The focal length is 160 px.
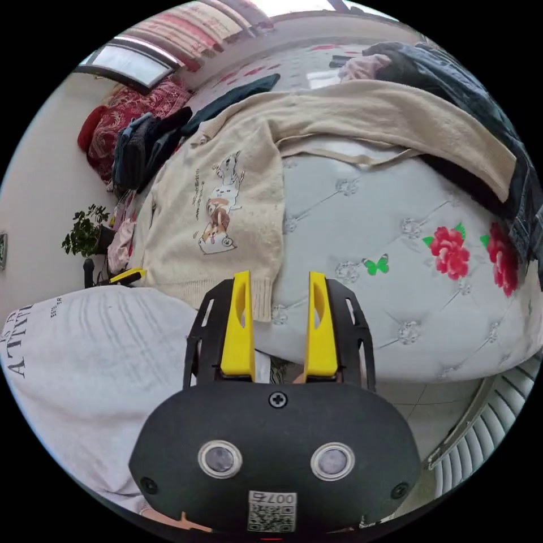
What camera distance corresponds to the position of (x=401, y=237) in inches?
6.28

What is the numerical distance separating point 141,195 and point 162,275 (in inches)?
26.42

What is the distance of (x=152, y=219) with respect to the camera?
0.465m

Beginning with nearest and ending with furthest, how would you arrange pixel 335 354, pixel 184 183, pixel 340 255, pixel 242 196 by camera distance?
pixel 335 354
pixel 340 255
pixel 242 196
pixel 184 183

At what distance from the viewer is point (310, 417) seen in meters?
0.039

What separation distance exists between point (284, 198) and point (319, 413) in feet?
0.840

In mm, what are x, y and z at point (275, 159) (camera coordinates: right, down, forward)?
(6, -206, 235)

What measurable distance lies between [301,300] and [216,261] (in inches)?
6.25

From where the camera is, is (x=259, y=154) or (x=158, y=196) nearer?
(x=259, y=154)

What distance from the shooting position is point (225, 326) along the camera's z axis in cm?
7.7

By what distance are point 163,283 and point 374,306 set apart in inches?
16.32

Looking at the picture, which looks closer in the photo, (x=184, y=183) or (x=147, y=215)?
(x=184, y=183)

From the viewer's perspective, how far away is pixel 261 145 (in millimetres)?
233

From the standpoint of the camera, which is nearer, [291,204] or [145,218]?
[291,204]

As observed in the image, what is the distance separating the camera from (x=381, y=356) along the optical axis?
0.509 ft

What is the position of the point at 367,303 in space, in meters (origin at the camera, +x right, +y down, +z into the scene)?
(0.117, 0.032, 0.172)

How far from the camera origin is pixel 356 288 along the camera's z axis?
0.589 feet

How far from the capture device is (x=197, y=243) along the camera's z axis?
0.295m

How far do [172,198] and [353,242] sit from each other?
0.475m

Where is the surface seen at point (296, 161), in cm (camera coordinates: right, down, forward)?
(4.2, -19.9, 23.1)

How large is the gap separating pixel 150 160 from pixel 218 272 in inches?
29.25

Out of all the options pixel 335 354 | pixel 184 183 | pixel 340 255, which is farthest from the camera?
pixel 184 183

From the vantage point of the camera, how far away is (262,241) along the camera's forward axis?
0.758ft
